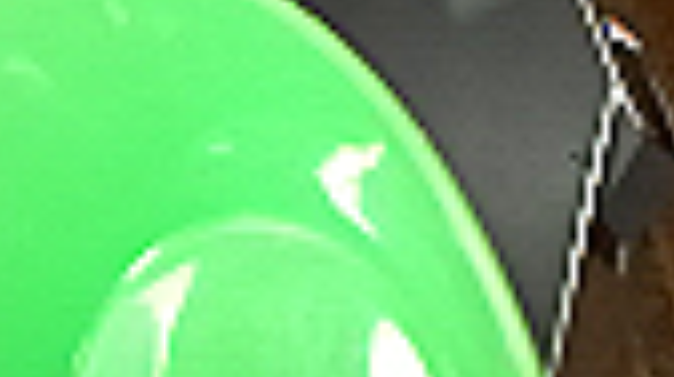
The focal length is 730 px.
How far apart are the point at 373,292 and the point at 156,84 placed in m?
0.074

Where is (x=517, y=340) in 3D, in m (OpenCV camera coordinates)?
(0.030, 0.025, 0.121)

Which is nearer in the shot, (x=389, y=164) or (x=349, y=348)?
(x=389, y=164)

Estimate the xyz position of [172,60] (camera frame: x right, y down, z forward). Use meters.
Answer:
(-0.039, -0.031, 0.173)

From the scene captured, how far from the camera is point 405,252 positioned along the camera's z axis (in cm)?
16.1

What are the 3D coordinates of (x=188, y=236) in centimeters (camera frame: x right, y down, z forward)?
(-4.0, 1.3, 20.0)

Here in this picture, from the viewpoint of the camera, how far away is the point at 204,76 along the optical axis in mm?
173

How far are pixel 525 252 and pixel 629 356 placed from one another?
12.61 inches

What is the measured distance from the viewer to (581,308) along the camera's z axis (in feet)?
1.745

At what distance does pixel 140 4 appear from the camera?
6.49 inches

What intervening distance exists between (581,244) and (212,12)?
0.413 metres

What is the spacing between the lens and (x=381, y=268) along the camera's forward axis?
0.577 feet

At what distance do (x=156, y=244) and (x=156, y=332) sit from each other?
24mm

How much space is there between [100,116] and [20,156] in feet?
0.077

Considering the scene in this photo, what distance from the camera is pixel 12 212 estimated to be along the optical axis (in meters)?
0.194

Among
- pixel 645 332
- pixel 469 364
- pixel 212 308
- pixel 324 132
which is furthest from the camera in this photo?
pixel 645 332

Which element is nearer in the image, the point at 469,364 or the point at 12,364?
the point at 469,364

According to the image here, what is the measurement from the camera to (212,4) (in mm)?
155

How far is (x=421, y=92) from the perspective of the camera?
22.46 inches

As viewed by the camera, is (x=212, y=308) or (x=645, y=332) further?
(x=645, y=332)

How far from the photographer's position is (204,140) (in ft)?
0.609

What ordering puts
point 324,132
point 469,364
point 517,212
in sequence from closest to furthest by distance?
point 469,364, point 324,132, point 517,212
